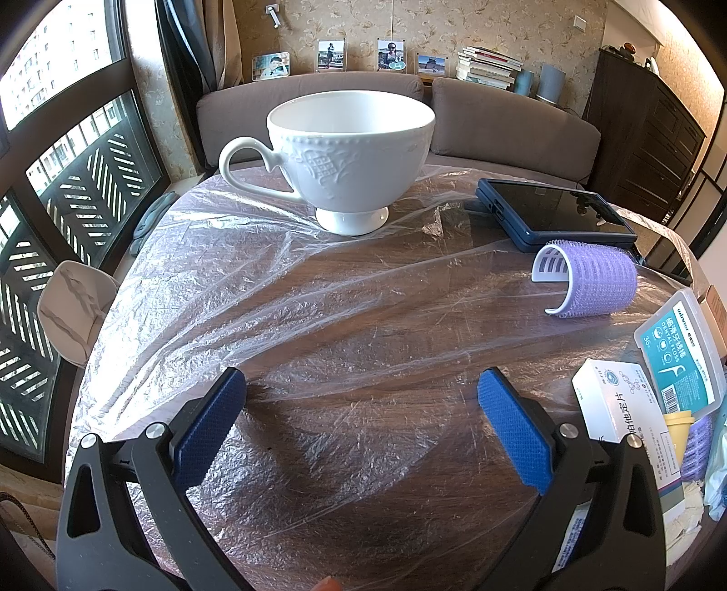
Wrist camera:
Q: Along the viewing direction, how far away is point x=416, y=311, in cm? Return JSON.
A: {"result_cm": 12.8}
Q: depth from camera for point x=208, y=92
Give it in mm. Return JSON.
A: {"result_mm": 792}
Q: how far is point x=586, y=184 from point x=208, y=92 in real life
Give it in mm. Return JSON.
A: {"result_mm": 1835}
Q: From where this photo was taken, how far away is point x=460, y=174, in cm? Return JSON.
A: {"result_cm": 20.9}
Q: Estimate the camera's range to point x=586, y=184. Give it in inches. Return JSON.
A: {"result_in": 40.0}
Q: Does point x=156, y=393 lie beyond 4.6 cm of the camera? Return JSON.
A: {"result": true}
